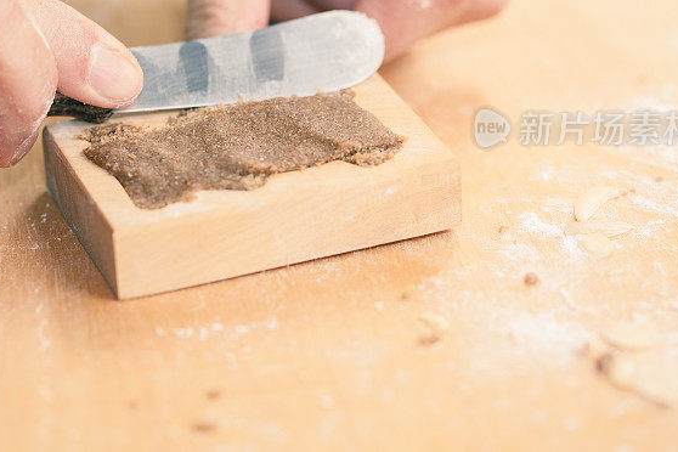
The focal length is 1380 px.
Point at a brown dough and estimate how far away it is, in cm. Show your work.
Pixel: (237, 146)
Edges: (89, 158), (402, 139)
Size in pixels = √((402 − 89)² + (158 − 139)²) = 314 px
Real size ≈ 9.0 cm
Depth = focal length × real size ÷ size in pixels = 1380 × 9.0 ÷ 314 = 39.6 cm
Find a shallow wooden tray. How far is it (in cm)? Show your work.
Pixel: (254, 214)
Edges: (72, 225), (458, 185)
Size in pixels = √((458 − 72)² + (225 − 185)²) = 388 px
Real size ≈ 10.8 cm
Depth = focal length × real size ÷ size in pixels = 1380 × 10.8 ÷ 388 = 38.4 cm
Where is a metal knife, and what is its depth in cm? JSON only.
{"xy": [215, 69], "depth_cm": 42.2}
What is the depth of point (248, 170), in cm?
38.3
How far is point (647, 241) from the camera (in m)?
0.392
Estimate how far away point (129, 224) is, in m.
0.365
